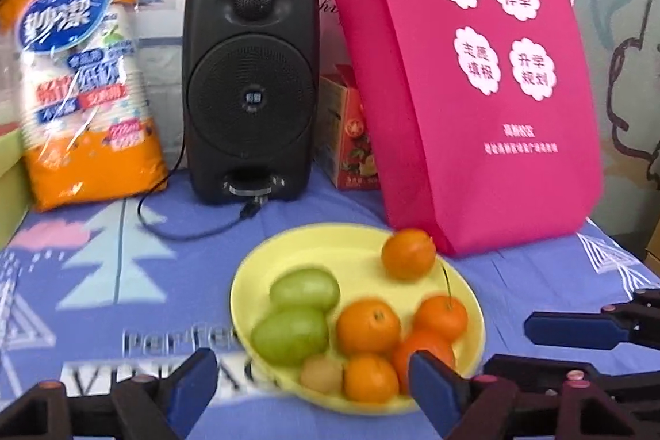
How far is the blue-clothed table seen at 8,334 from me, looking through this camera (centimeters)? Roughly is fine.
roughly 25 cm
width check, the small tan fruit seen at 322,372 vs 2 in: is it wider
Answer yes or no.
no
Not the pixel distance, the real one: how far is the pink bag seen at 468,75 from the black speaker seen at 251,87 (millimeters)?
roughly 207 mm
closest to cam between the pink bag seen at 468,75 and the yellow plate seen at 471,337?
the yellow plate
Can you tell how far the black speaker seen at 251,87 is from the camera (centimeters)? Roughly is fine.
roughly 37 cm
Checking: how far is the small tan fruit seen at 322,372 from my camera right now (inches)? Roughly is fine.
roughly 10 in
